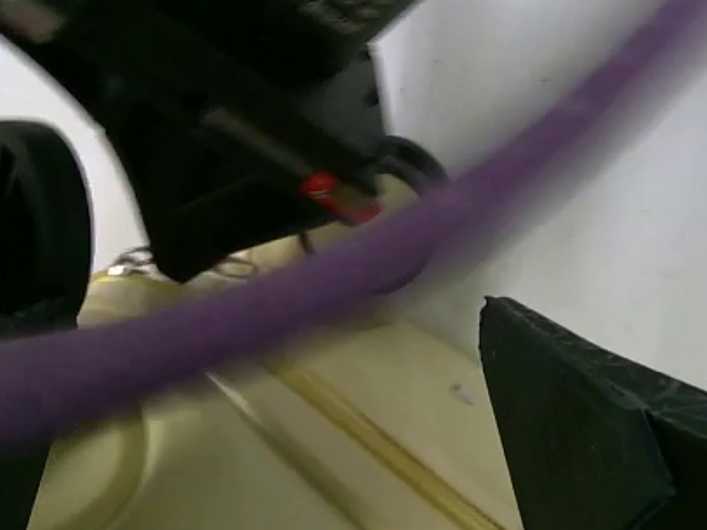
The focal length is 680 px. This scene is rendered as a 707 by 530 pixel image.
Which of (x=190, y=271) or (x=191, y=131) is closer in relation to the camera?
(x=191, y=131)

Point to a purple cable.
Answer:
[261, 315]

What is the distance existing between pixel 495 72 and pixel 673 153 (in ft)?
0.23

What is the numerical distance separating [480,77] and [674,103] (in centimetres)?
7.1

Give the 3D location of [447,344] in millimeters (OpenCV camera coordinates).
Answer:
(41, 35, 309)

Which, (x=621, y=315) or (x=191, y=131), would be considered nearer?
(x=191, y=131)

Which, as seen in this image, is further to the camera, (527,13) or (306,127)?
(527,13)

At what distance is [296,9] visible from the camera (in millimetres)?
133

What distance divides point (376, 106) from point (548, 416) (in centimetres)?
9.0

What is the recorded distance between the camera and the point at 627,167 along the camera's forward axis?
25.7cm

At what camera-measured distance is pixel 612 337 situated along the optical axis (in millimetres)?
274

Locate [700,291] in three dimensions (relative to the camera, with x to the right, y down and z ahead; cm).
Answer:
(12.5, 0.9, 25.6)

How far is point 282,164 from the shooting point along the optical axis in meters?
0.16

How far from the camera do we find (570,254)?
10.80 inches

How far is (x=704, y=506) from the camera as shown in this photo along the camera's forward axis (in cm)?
7.0

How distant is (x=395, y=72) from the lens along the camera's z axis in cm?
29.0

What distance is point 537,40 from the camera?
0.857ft

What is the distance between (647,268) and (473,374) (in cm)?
8.5
